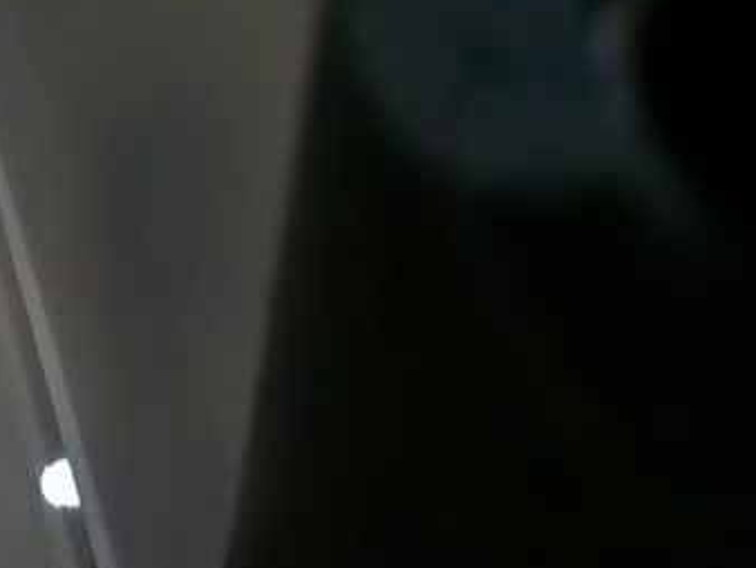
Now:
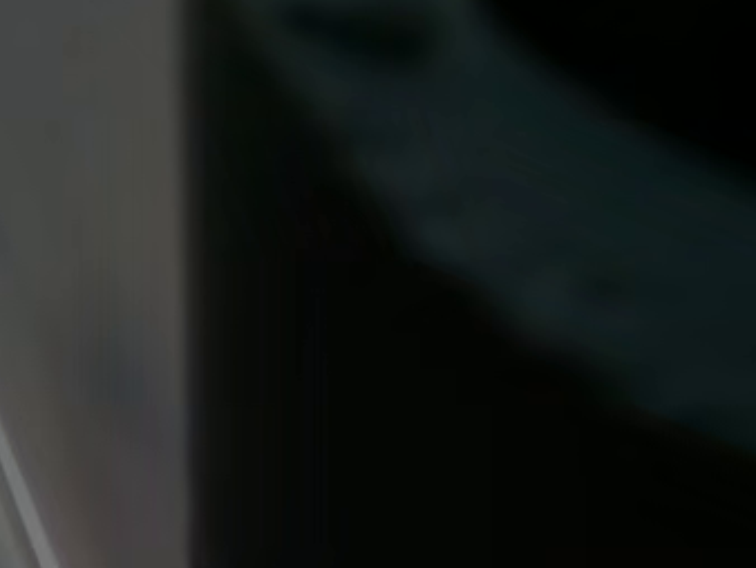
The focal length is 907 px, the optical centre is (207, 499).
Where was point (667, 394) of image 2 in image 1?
on the gripper
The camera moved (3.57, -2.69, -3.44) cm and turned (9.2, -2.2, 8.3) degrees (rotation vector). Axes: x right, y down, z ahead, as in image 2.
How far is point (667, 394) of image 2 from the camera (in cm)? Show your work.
Same point in image 1: it moves with the camera, so can't triangulate
Depth by eye ≈ 5.9 cm
